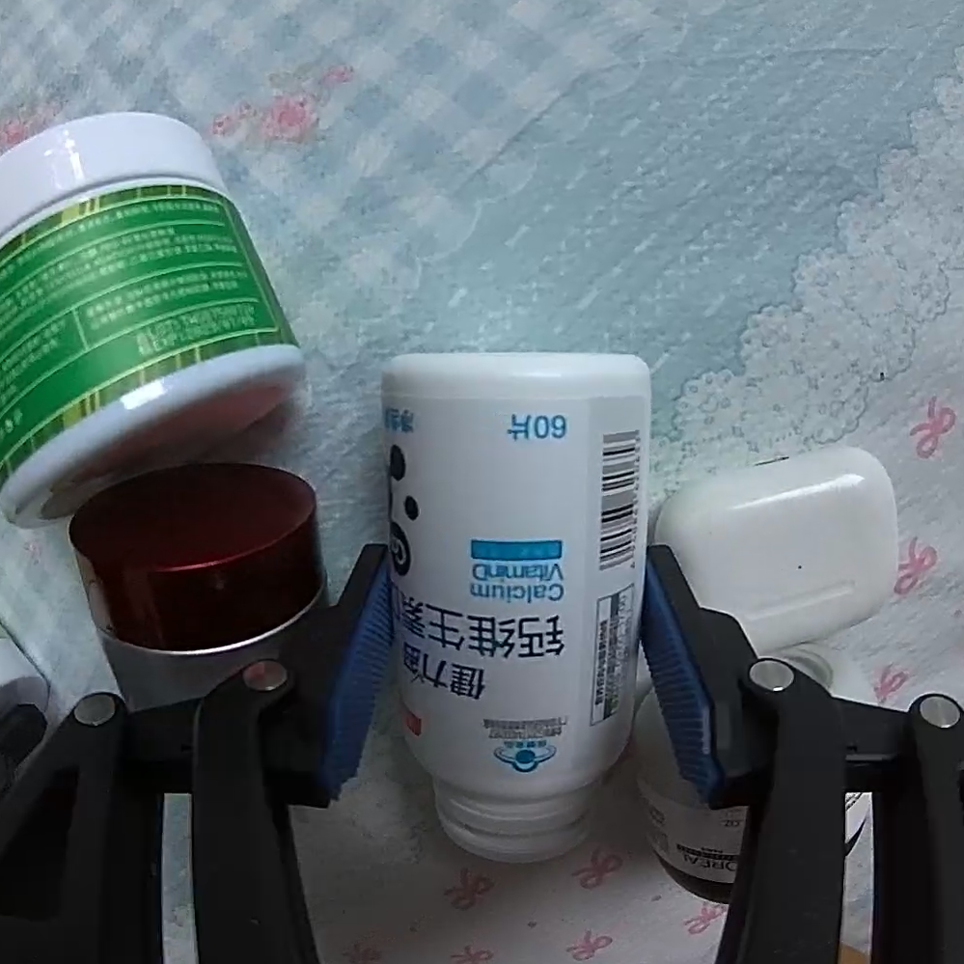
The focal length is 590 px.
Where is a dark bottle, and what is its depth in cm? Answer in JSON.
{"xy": [694, 832], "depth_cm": 9.0}
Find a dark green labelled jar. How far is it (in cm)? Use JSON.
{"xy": [111, 302], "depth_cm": 6.8}
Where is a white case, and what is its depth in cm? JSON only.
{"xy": [785, 535], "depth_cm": 11.0}
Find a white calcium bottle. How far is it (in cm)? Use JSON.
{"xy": [516, 581], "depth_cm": 8.5}
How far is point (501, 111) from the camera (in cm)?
12.1
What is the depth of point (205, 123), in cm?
12.1
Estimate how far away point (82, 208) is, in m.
0.068
